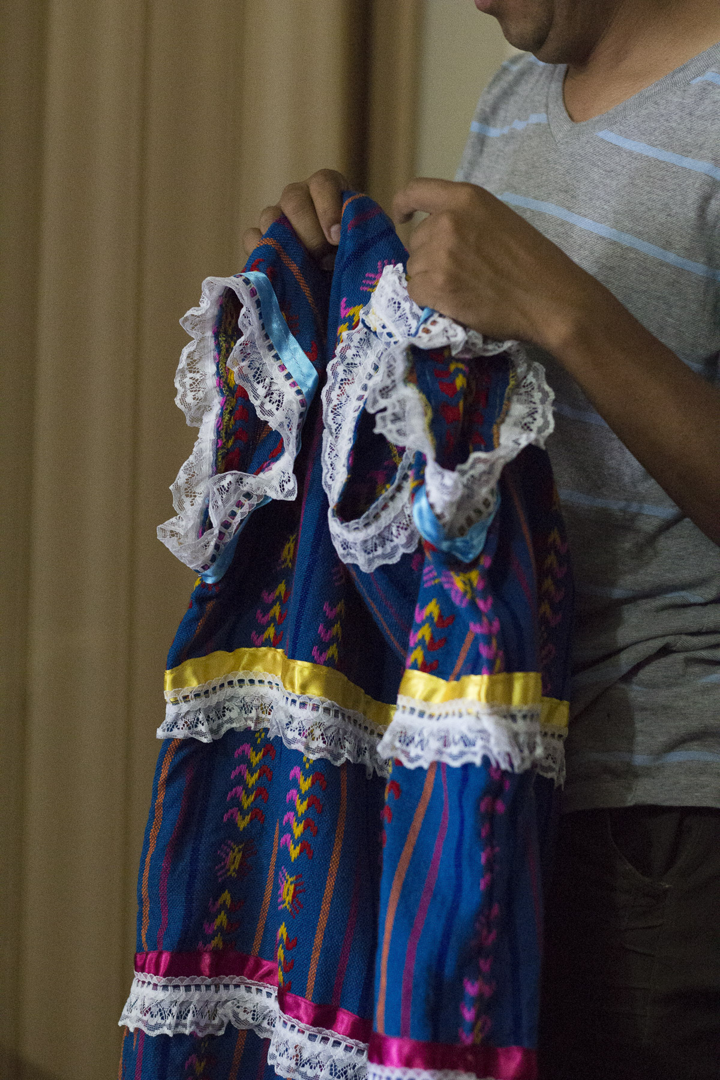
**Please tell me the depth of the lace ruffle trim at (362, 734) as seen from the camera.**
approximately 90.9 cm

**Please tell me the depth of the white lace trim at (407, 425) as seen from the camera.**
approximately 77.6 cm

**Please tell me the depth of the yellow satin ribbon at (356, 696) as seen from the camera.**
approximately 90.9 cm

**The lace ruffle trim at (362, 734) width?**
approximately 3.5 cm

